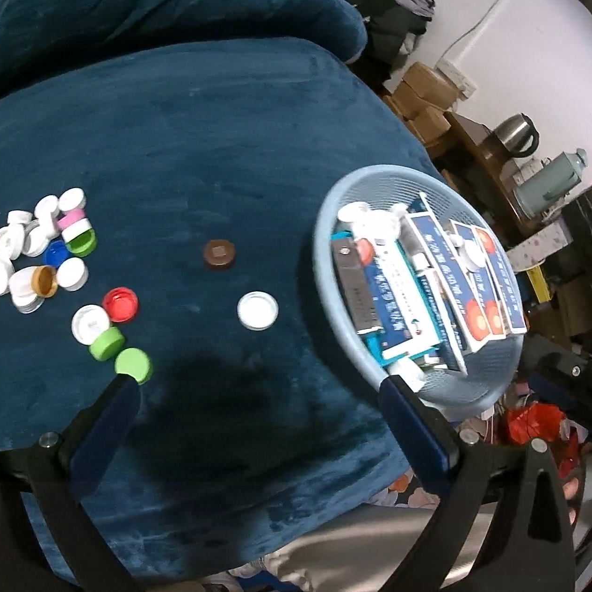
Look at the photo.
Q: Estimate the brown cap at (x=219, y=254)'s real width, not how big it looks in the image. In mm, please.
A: 29 millimeters
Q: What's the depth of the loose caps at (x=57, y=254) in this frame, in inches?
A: 8.6 inches
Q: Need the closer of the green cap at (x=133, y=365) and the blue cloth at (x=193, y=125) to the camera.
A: the green cap
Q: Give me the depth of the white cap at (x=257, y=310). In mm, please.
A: 239 millimeters
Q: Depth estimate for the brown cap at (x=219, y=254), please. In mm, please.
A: 251 millimeters
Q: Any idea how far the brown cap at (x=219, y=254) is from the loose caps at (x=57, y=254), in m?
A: 0.159 meters
